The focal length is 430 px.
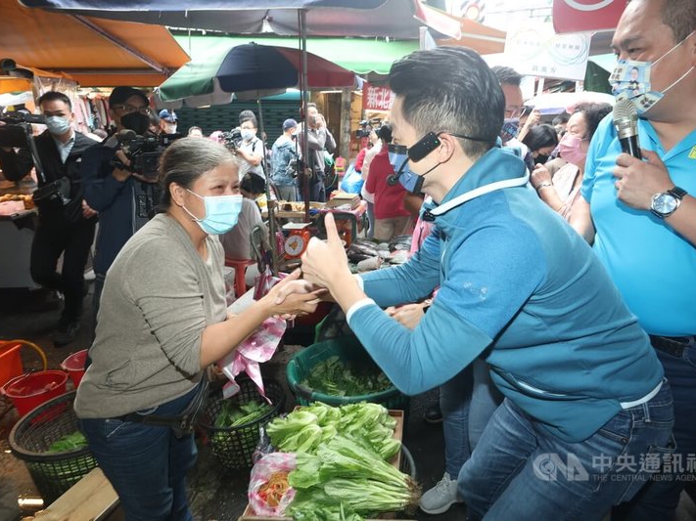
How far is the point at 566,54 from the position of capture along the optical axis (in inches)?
227

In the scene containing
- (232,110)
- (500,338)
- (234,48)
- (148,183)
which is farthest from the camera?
(232,110)

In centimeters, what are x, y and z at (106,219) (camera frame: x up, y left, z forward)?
(34, 201, 366)

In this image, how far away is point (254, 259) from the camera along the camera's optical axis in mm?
5425

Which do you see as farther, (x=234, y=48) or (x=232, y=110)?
(x=232, y=110)

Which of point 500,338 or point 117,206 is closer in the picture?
point 500,338

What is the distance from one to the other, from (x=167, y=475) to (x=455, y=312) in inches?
68.3

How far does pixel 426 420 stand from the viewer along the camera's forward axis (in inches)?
148

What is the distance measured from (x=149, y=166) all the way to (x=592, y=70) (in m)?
7.33

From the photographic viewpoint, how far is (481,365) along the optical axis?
242 centimetres

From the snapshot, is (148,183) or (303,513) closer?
(303,513)

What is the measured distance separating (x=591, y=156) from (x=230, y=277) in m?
3.26

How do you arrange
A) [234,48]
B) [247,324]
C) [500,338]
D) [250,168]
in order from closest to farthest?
1. [500,338]
2. [247,324]
3. [234,48]
4. [250,168]

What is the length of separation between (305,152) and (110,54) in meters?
5.68

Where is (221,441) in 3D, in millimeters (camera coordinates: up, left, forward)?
(-1274, 885, 3071)

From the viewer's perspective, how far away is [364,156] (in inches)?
302

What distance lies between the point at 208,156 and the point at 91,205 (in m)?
2.05

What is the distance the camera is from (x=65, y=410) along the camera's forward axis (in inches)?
130

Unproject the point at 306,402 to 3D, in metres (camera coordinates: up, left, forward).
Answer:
(-0.99, 0.28, 3.03)

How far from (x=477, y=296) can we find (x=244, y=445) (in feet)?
8.26

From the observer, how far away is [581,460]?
59.8 inches

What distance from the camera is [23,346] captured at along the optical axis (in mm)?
5135

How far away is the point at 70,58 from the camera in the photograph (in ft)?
25.8
